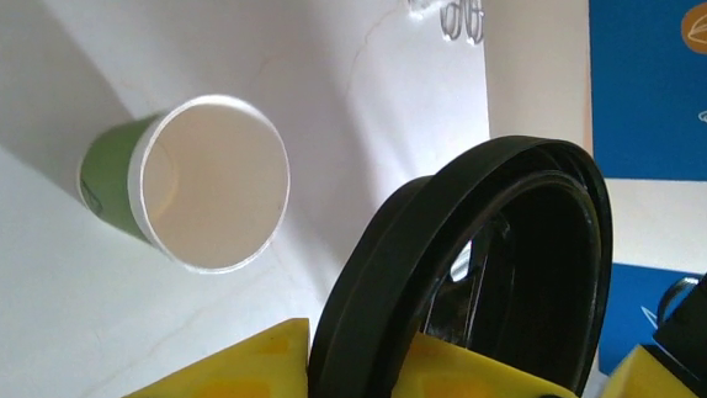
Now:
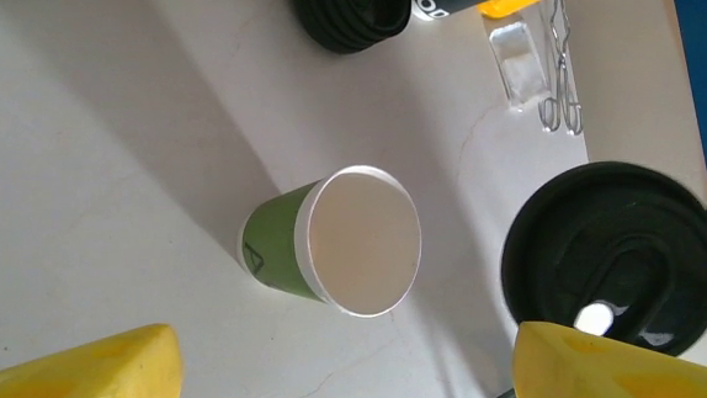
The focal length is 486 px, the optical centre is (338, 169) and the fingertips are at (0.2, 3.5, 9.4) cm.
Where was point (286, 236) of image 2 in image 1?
[121, 181]
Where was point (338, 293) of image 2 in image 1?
[184, 248]
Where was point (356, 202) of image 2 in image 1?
[209, 138]
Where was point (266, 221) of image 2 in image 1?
[103, 158]
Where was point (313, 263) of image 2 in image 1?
[148, 216]
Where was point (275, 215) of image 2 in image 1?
[111, 152]
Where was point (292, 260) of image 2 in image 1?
[128, 210]
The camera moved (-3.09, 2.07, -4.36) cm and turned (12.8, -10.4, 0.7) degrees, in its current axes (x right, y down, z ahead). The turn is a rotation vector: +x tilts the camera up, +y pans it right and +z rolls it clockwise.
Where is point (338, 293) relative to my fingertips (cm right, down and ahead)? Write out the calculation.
In image 1: (184, 248)
Lens distortion: small
With the camera's turn undone = (184, 248) rotated by (-12.8, 10.4, -0.7) degrees = (272, 362)
Parallax in y = 362 - 293 = 69 px
Pixels from centre = 362 - 169 = 193 px
Depth = (focal length * move down - pixels from centre * move ahead) / parallax = (486 * 2.07 - 193 * (-4.36)) / 69 = (1006.02 - (-841.48)) / 69 = 1847.5 / 69 = 26.8 cm
Right of the camera = (x - centre x) * depth / focal length = (338 - 338) * 26.8 / 486 = 0.0 cm
Down from the camera = (y - centre y) * depth / focal length = (293 - 169) * 26.8 / 486 = 6.8 cm
Offset = (right, down, depth) - fingertips = (0.0, 6.8, 26.8) - (0.2, 3.5, 9.4) = (-0.2, 3.3, 17.4) cm
Between the fingers? no
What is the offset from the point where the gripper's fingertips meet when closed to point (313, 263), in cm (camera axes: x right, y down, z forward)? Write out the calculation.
In image 1: (148, 216)
Lens distortion: small
With the camera's turn undone = (148, 216) rotated by (-12.8, 10.4, -0.7) degrees = (239, 326)
Parallax in x = 239 - 313 = -74 px
Pixels from centre = 239 - 338 = -99 px
Depth = (focal length * move right - pixels from centre * move ahead) / parallax = (486 * (-3.09) - (-99) * (-4.36)) / (-74) = (-1501.74 - 431.64) / (-74) = -1933.38 / (-74) = 26.1 cm
Right of the camera = (x - centre x) * depth / focal length = (313 - 338) * 26.1 / 486 = -1.3 cm
Down from the camera = (y - centre y) * depth / focal length = (263 - 169) * 26.1 / 486 = 5.0 cm
Offset = (right, down, depth) - fingertips = (-1.3, 5.0, 26.1) - (0.2, 3.5, 9.4) = (-1.5, 1.5, 16.7) cm
Between the fingers? no
